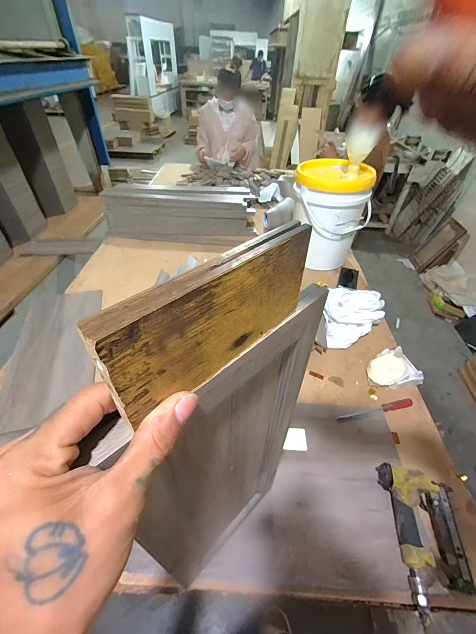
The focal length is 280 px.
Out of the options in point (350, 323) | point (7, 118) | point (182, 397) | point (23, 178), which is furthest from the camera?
point (23, 178)

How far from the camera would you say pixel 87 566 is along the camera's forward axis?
4.65 inches

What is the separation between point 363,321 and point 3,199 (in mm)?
2347

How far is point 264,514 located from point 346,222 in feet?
3.32

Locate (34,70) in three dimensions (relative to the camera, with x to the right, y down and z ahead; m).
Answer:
(-1.396, -1.692, 1.916)

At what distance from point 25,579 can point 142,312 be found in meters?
0.11

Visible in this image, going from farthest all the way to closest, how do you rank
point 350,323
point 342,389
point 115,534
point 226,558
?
point 350,323, point 342,389, point 226,558, point 115,534

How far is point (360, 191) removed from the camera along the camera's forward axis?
1069 mm

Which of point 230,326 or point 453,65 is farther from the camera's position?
point 230,326

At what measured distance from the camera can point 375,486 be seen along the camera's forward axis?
62.5 cm

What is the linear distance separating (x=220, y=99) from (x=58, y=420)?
2439 millimetres

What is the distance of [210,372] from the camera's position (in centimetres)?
18.3

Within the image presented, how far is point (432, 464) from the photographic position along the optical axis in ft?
2.16

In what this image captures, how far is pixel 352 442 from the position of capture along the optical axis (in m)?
0.69

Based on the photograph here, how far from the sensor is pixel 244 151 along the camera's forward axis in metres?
2.07

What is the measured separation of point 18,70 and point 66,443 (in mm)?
2766

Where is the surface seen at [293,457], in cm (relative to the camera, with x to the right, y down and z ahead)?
(13.0, 33.0, 65.7)

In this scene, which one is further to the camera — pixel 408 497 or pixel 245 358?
pixel 408 497

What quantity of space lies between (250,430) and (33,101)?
274.4 centimetres

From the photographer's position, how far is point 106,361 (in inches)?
4.58

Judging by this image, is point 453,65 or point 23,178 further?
point 23,178

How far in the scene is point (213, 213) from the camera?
1.45 metres

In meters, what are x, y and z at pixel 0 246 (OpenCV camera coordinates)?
(-1.585, -0.470, 1.866)
